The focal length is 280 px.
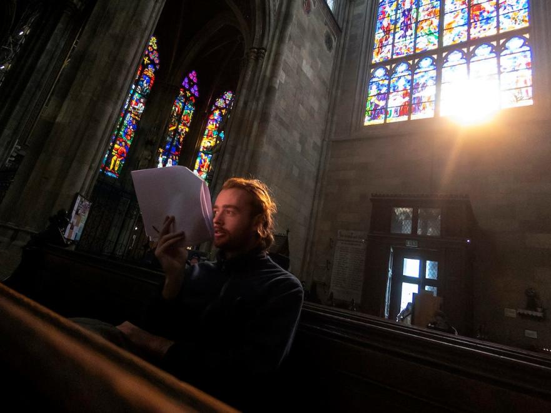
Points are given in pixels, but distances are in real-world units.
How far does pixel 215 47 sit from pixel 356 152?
1009 centimetres

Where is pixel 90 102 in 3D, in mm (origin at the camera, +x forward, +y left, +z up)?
(4232, 2727, 1547)

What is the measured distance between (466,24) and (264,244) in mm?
10725

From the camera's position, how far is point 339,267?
23.0ft

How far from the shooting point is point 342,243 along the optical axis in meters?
7.32

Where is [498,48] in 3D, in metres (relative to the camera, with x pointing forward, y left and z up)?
(7.60, -6.10, 4.32)

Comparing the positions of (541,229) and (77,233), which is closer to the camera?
(77,233)

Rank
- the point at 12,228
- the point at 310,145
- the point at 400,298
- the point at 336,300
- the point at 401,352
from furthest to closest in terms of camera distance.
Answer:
the point at 310,145 → the point at 336,300 → the point at 400,298 → the point at 12,228 → the point at 401,352

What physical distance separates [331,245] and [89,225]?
31.4 ft

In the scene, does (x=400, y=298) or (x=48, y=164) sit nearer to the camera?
(x=48, y=164)

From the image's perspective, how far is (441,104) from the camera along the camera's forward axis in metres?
7.93

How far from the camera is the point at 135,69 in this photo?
461cm

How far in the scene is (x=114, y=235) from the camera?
1150cm

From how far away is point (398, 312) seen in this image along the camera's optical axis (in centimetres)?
550

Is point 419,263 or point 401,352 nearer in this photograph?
point 401,352

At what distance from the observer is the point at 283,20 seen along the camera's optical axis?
24.2ft

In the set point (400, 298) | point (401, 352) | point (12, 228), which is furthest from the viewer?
point (400, 298)

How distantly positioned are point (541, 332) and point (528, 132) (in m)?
4.42

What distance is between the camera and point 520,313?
5364 millimetres

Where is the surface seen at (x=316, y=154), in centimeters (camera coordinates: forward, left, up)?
(856, -124, 160)

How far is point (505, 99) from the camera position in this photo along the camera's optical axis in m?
7.09

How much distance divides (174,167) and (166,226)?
0.22m

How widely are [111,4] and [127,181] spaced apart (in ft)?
27.7
